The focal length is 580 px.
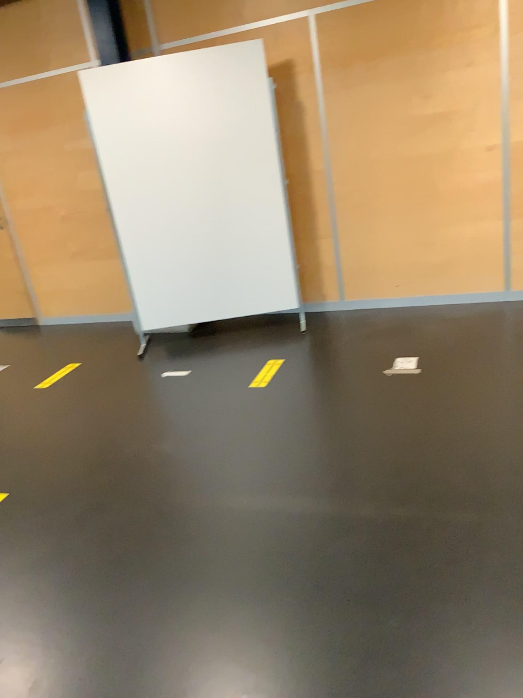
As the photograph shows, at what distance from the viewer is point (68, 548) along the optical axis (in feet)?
7.48

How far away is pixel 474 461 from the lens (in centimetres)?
239

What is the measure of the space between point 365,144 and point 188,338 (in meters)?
1.90

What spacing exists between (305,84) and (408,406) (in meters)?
2.40

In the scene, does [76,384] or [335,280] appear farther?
[335,280]

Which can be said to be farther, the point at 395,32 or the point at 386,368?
the point at 395,32

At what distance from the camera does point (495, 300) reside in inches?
161

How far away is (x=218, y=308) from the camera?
4.33 meters

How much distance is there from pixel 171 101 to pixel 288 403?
2162 mm

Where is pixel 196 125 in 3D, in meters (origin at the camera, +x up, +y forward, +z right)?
(1.44, 3.86, -0.43)

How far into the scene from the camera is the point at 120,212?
13.4ft

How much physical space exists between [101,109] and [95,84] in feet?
0.50

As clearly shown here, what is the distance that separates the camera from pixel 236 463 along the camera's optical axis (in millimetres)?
2664

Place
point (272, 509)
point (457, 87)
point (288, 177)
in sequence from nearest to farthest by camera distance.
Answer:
point (272, 509) → point (457, 87) → point (288, 177)

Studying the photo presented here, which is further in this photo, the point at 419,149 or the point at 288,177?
the point at 288,177

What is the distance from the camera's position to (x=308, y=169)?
166 inches

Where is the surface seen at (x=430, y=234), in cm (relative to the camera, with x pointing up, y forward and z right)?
(76, 411, 121)

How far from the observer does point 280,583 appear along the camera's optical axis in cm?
192

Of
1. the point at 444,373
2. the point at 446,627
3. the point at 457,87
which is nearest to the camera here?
the point at 446,627

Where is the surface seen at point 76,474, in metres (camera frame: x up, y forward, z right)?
(-0.65, 2.81, -0.89)

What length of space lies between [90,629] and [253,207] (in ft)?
9.62

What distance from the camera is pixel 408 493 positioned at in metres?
2.26

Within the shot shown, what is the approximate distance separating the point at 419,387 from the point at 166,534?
5.10ft
